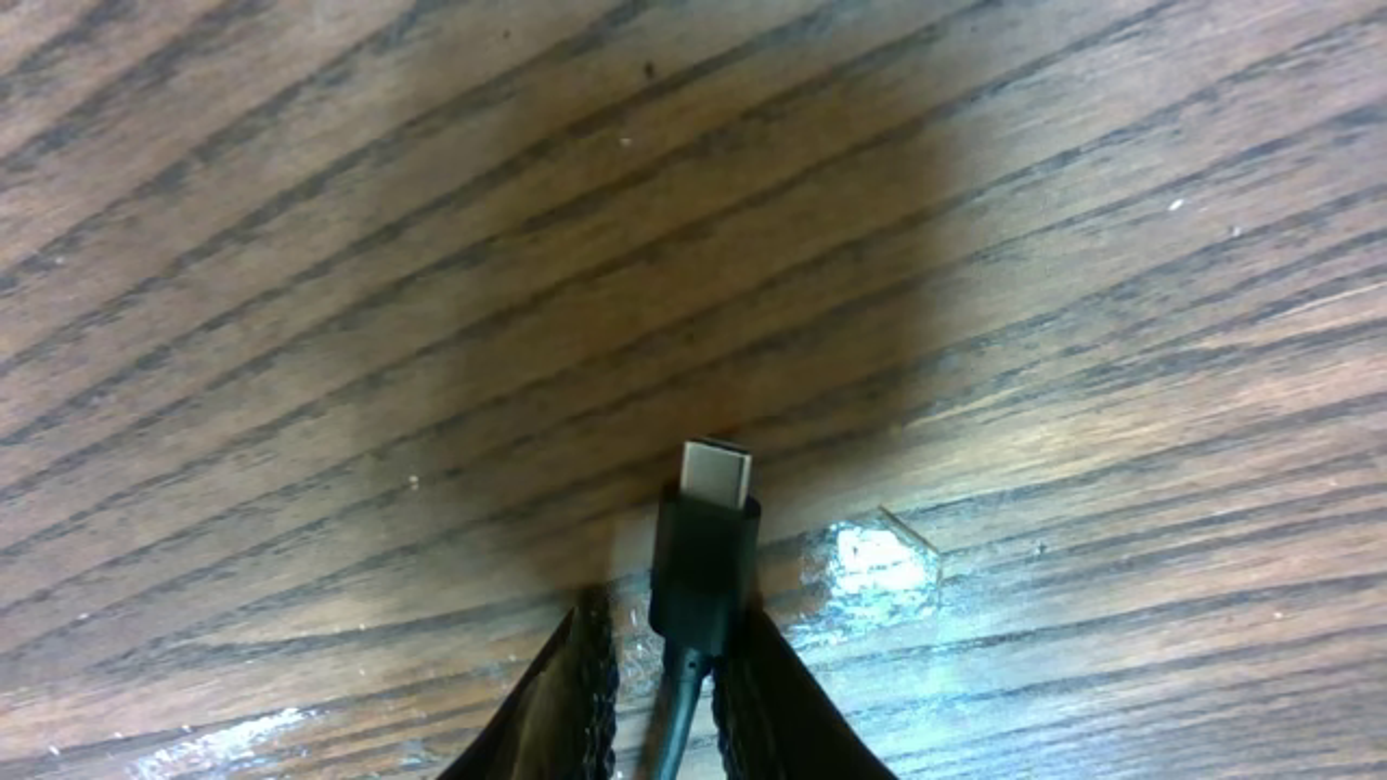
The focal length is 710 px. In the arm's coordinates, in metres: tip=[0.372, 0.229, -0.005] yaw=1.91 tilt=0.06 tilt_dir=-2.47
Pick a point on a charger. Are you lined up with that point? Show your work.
Charger: pixel (707, 521)
Where the gripper would land: (685, 645)
Error right in the picture ≈ 0.003 m
Error up in the picture ≈ 0.022 m
Picture right, in the arm's axes = (cos(yaw), sin(yaw)) = (cos(1.91), sin(1.91)) = (-0.333, 0.943)
Picture up, in the arm's axes = (-sin(yaw), cos(yaw)) = (-0.943, -0.333)
Move = error right × picture right + error up × picture up = 0.003 × (-0.333, 0.943) + 0.022 × (-0.943, -0.333) = (-0.022, -0.004) m
Target = tip + move = (0.372, 0.229) + (-0.022, -0.004) = (0.350, 0.225) m
Length of the move = √((-0.022)² + (-0.004)²) = 0.022 m
Lined up (within 0.02 m)? 0.022 ≥ 0.02, so no
